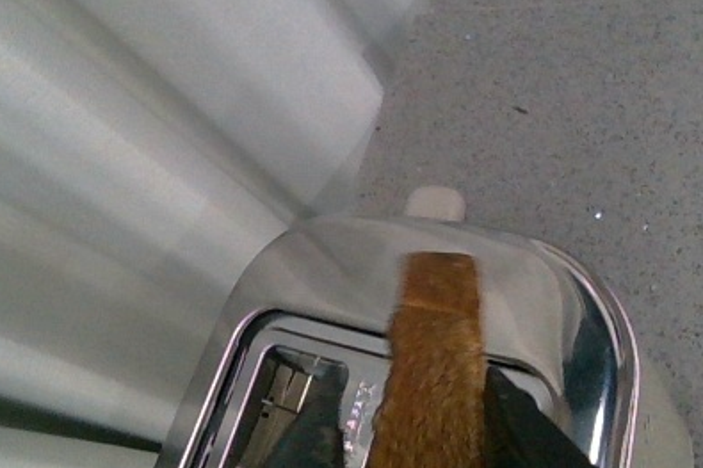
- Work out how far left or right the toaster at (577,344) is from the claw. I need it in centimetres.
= 5.8 to the right
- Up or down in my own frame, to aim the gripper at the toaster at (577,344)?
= down
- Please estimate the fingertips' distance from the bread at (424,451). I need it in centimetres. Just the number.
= 1.3
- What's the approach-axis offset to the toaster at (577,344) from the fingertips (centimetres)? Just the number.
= 7.7
